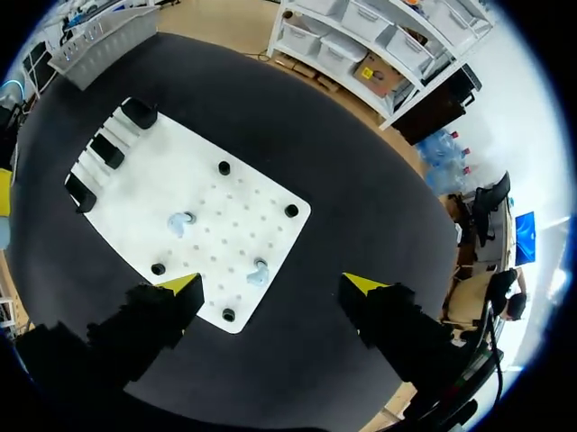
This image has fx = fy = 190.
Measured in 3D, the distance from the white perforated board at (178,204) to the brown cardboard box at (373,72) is 1599mm.
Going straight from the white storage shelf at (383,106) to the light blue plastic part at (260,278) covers 1642mm.
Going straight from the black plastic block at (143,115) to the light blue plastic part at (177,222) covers 130mm.
